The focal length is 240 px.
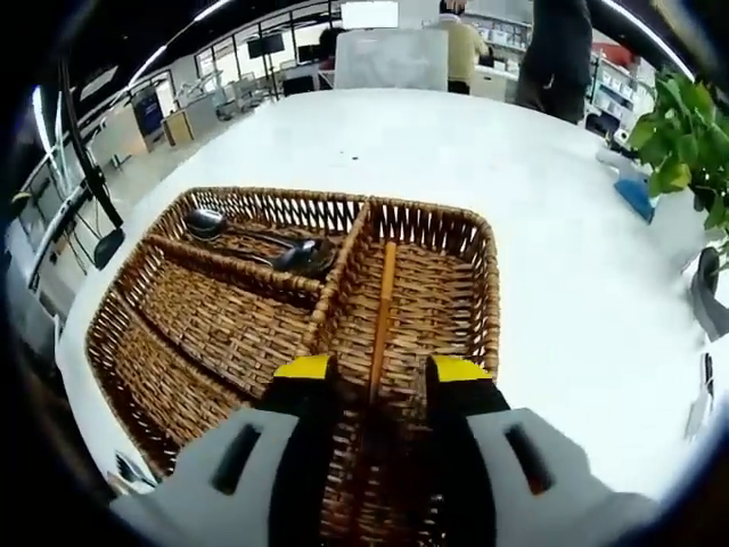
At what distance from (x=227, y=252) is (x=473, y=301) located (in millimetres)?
237

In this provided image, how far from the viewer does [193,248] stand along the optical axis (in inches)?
6.63

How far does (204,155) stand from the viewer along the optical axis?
0.45m

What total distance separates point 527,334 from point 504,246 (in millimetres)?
96

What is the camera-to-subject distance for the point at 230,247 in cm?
22.2

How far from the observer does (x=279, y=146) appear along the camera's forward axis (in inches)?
16.33

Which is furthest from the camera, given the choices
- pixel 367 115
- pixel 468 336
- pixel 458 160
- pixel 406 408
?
pixel 367 115

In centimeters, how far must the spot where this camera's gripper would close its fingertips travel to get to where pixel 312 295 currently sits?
6.3

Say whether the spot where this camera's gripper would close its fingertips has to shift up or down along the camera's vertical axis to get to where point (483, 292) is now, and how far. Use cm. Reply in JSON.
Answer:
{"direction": "up", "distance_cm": 3.0}

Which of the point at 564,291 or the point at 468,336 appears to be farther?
the point at 564,291

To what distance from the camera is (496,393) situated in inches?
2.85

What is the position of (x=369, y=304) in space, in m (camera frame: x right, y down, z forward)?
(-0.006, 0.038, 0.175)

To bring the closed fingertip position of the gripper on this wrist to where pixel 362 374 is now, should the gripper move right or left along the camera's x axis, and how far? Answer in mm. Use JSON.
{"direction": "left", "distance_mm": 21}

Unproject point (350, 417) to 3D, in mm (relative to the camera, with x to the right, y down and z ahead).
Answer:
(-17, 102, 123)

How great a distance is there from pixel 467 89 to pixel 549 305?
2103 millimetres

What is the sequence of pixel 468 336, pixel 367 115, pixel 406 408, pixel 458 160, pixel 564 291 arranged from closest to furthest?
pixel 406 408, pixel 468 336, pixel 564 291, pixel 458 160, pixel 367 115

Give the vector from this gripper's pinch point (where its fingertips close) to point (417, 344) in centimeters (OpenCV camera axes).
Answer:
(1.6, 0.7, 2.8)

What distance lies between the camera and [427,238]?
0.20 m

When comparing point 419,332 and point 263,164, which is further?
point 263,164

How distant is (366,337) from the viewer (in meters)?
0.16

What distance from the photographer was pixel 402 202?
18.7cm

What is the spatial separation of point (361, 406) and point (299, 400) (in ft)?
0.24

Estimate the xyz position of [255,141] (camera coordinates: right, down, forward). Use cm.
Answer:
(-27.7, -25.5, 45.7)

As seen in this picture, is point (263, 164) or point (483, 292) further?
point (263, 164)

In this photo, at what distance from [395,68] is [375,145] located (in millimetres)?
613

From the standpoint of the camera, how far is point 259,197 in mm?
218

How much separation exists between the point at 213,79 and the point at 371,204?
5885 mm
